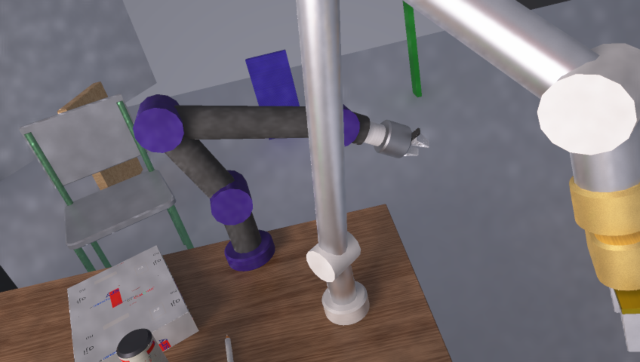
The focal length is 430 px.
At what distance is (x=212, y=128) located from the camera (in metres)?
0.799

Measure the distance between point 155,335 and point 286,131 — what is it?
44.5 centimetres

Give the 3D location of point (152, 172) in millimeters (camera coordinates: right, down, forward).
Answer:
(-806, -42, 2076)

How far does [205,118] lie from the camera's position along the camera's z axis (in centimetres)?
79.2

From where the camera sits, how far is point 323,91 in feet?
1.680

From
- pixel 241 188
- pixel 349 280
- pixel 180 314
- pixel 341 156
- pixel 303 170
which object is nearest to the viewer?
pixel 341 156

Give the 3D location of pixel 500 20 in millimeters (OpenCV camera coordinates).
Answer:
(138, -123, 331)

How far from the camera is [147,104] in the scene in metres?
0.767

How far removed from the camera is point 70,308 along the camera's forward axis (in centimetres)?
86.9

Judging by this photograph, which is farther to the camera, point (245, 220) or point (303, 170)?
point (303, 170)

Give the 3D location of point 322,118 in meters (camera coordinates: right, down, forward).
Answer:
(0.003, -0.077, 0.535)

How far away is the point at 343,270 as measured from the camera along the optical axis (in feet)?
2.298

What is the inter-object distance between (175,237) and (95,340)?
1.674 m

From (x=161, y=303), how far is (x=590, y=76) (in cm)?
78.3

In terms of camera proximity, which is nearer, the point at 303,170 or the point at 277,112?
the point at 277,112

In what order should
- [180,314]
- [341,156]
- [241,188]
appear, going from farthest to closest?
[241,188], [180,314], [341,156]

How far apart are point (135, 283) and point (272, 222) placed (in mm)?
1434

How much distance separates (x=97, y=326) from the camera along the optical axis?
806mm

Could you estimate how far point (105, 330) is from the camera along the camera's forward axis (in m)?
0.792

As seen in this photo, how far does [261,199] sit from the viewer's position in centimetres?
255.5

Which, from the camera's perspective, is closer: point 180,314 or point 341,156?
point 341,156

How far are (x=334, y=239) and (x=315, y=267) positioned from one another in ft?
0.259

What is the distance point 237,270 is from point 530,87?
743mm
